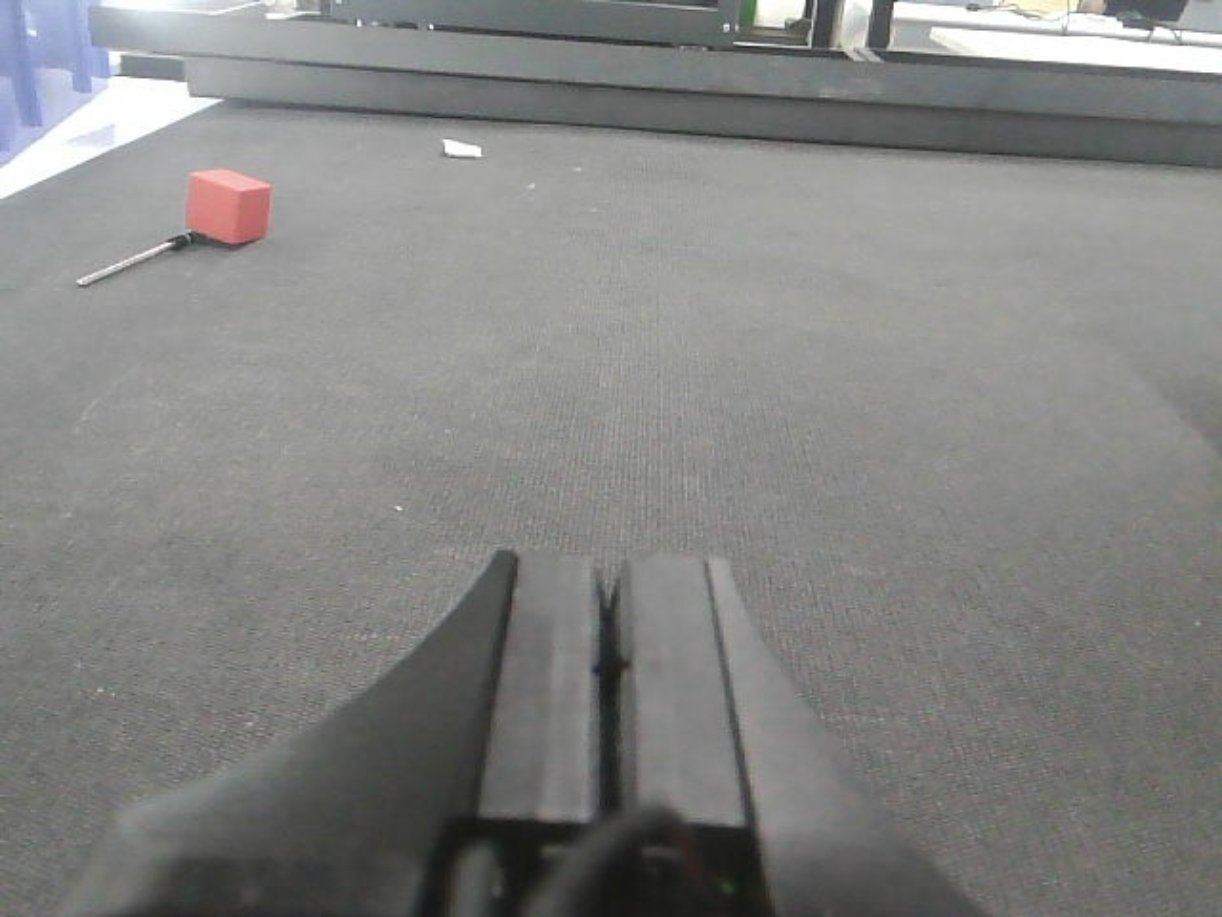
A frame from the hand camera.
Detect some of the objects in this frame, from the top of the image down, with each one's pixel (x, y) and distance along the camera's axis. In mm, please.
1. small white object: [451, 148], 852 mm
2. red cube: [230, 207], 579 mm

